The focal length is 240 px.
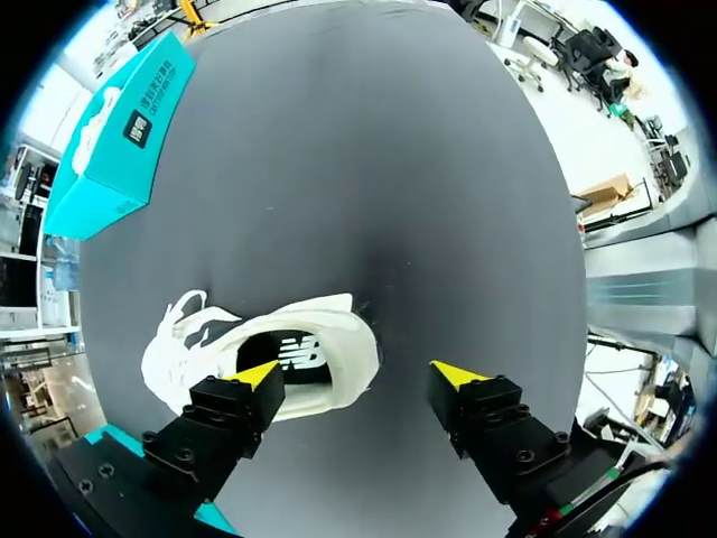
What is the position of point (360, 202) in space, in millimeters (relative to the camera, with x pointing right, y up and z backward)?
(4, 77, -245)

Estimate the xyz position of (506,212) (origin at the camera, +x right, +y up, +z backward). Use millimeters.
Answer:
(186, 77, -244)

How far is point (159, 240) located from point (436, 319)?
14.58 inches

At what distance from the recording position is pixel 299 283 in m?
0.239

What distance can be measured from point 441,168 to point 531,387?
0.308 meters

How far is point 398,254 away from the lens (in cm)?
24.0

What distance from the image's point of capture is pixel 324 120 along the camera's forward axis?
0.832 feet

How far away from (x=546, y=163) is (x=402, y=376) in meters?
0.375

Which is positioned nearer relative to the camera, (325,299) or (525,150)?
(325,299)

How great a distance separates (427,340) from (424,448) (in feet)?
0.475

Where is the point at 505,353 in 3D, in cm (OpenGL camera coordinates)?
(17.8, -9.4, -23.2)

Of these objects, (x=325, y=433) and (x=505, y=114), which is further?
(x=505, y=114)

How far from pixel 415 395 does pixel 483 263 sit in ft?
0.537

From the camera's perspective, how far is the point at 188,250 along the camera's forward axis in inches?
9.52

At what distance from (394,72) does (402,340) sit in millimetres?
379

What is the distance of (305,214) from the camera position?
244mm

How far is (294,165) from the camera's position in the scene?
249 millimetres

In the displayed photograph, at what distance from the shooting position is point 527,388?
22.8cm

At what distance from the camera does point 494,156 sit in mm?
250

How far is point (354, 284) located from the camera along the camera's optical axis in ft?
0.782

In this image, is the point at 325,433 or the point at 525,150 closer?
the point at 325,433
